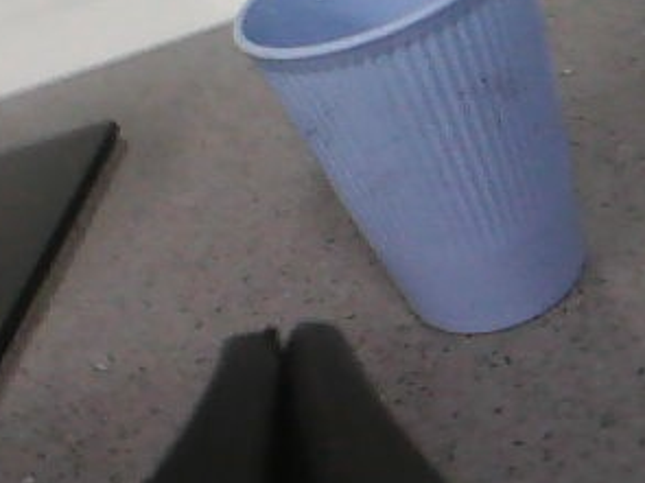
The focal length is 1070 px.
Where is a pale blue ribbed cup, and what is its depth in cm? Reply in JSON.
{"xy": [396, 40], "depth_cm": 24.8}
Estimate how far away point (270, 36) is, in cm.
29.8
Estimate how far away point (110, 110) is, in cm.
56.3
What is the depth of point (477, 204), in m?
0.276
